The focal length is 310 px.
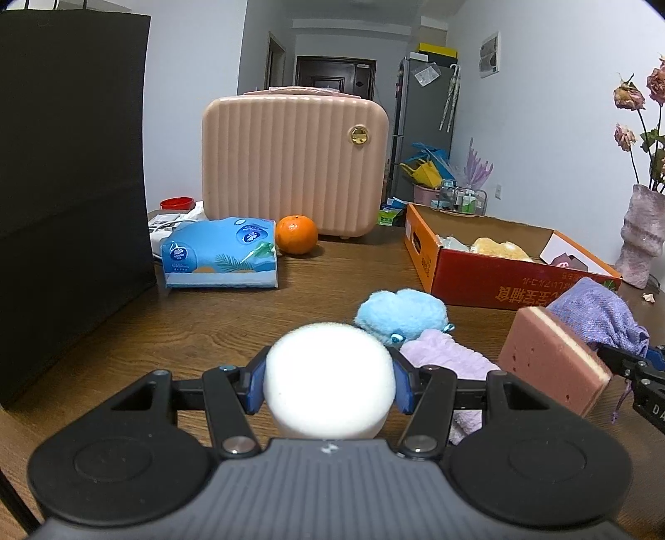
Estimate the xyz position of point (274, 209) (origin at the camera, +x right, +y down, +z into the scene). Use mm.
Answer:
(-91, -112, 491)

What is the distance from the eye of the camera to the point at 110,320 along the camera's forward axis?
0.27 metres

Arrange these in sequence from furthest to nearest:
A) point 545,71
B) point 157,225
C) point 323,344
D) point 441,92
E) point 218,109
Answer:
1. point 441,92
2. point 545,71
3. point 157,225
4. point 218,109
5. point 323,344

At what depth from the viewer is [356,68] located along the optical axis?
3.87 m

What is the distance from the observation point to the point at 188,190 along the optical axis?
2.62 m

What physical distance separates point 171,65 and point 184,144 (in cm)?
82.3

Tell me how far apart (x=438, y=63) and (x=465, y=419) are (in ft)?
10.75

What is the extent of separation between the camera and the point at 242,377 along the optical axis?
4.12 inches

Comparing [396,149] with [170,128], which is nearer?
[170,128]

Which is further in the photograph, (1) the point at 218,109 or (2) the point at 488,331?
(1) the point at 218,109

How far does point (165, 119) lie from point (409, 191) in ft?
8.06

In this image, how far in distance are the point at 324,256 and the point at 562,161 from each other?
1.31 m

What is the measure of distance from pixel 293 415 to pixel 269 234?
11.15 inches

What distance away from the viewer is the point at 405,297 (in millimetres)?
291

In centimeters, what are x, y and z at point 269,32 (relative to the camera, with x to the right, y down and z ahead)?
(-67.2, -266.3, 254.3)

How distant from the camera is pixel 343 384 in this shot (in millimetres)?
106

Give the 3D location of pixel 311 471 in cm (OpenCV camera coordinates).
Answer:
(-0.4, 3.7, 5.2)

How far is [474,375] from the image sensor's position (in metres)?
0.18

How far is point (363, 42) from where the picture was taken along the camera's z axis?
142.13 inches

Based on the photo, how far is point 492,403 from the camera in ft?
0.25

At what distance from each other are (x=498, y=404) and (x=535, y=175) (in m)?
1.69

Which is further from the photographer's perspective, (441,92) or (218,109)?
(441,92)

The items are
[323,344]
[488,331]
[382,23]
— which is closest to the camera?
[323,344]
